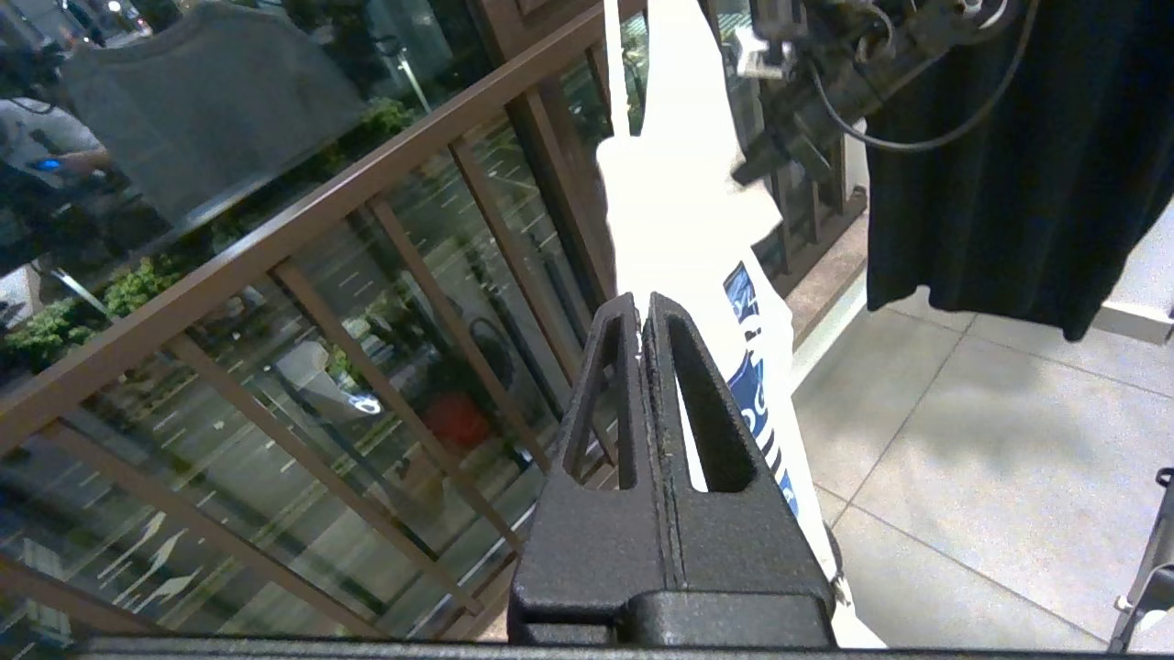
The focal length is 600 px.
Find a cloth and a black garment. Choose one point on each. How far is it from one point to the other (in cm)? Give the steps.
Cloth: pixel (214, 102), depth ≈ 60.0 cm
Black garment: pixel (1016, 212), depth ≈ 79.6 cm
Offset in the image plane ≈ 95.7 cm
Depth offset = 79.6 − 60.0 = 19.6 cm
Distance = √(offset in the image plane² + depth offset²) = √(95.7² + 19.6²) = 97.7 cm
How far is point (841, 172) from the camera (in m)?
1.437
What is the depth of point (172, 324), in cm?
59.1
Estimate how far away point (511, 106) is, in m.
0.799
